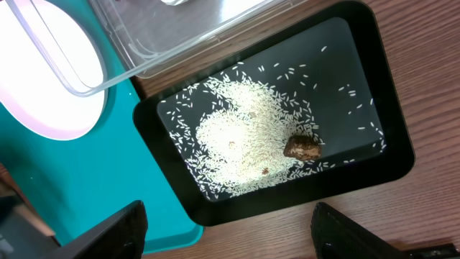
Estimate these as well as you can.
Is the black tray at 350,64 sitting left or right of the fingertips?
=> To center on the black tray at 350,64, the arm must translate right.
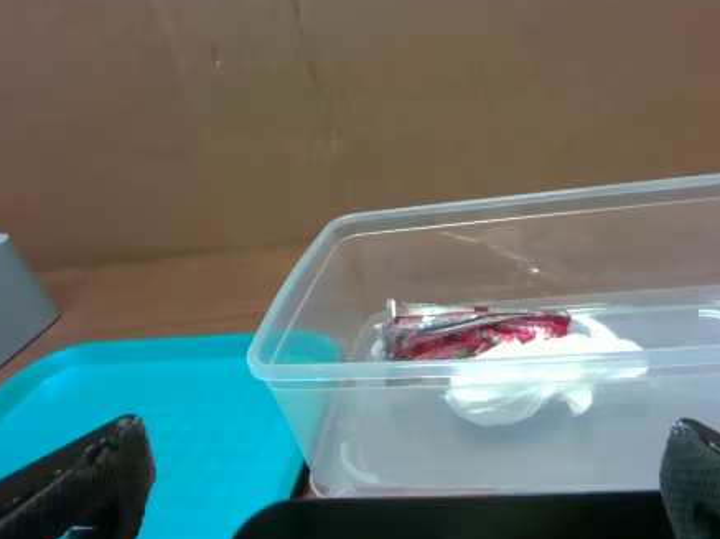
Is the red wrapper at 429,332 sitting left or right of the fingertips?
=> To center on the red wrapper at 429,332, the arm must translate right.
